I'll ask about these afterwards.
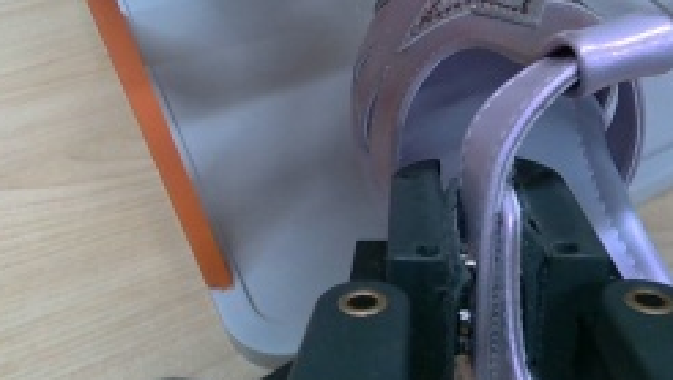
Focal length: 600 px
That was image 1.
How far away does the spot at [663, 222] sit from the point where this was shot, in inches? approximately 8.0 in
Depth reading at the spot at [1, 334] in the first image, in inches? approximately 7.6 in
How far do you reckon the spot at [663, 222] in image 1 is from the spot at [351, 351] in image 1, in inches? approximately 7.2 in
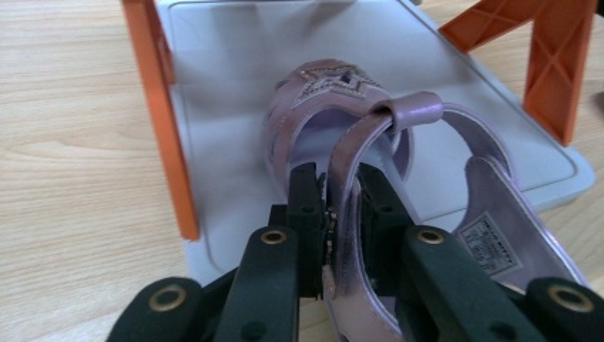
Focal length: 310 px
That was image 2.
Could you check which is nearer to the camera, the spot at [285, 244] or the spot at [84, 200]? the spot at [285, 244]
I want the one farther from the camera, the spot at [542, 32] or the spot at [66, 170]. the spot at [542, 32]
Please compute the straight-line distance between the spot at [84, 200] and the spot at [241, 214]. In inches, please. approximately 3.1 in
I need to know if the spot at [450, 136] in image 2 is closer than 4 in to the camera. no
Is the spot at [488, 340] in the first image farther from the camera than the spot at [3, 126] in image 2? no
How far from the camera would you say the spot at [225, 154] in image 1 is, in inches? approximately 8.7 in
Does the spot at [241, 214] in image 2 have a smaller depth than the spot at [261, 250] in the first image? yes
